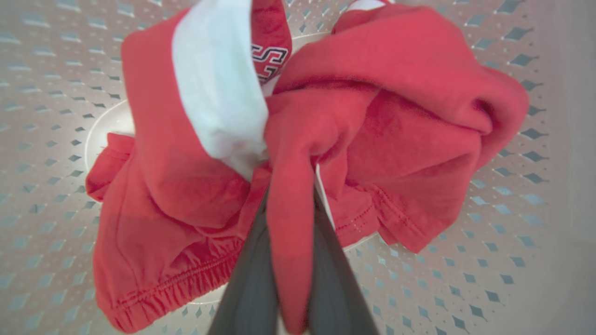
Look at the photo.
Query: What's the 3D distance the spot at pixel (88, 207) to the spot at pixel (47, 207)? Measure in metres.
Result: About 0.026 metres
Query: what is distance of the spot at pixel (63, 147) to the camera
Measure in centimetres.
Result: About 12.6 centimetres
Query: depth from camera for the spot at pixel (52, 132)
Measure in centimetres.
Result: About 11.7 centimetres
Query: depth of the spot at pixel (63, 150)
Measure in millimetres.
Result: About 127 millimetres
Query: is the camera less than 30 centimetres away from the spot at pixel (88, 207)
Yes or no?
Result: Yes
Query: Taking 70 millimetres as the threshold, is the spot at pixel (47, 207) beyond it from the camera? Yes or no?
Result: Yes
